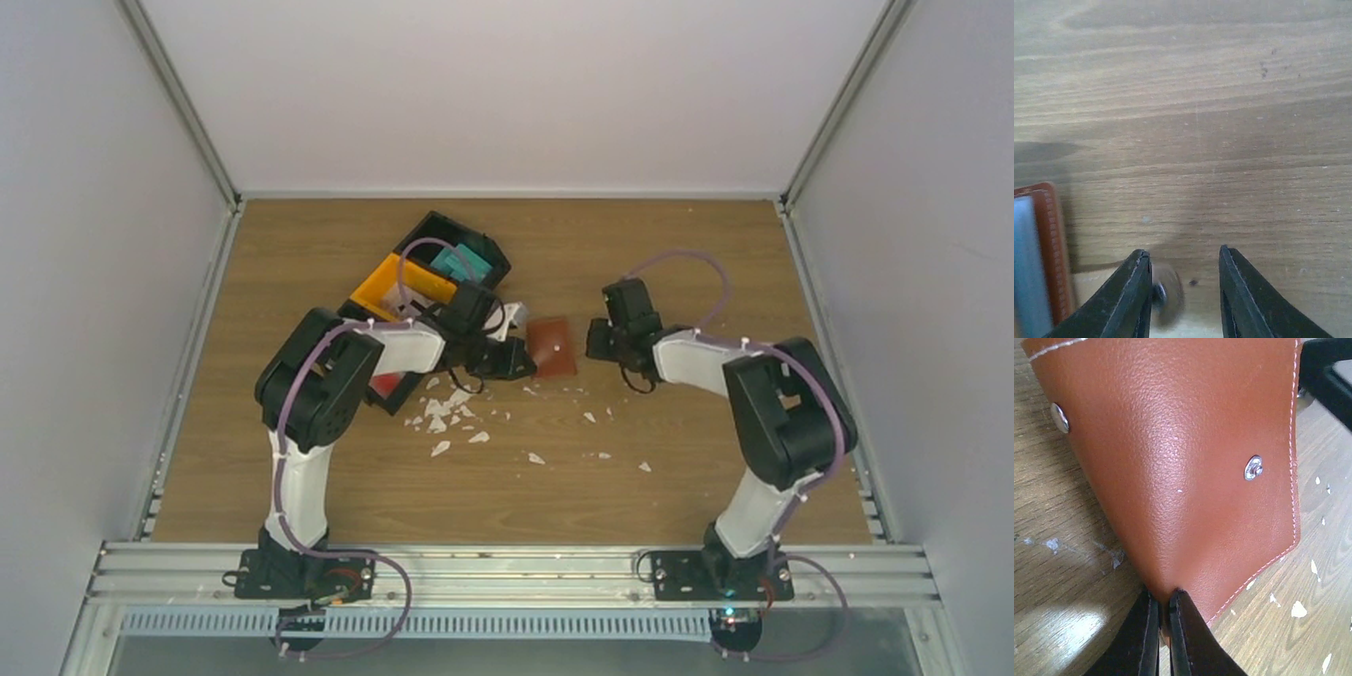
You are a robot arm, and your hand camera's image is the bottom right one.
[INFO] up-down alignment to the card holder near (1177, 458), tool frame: Up by 5 centimetres
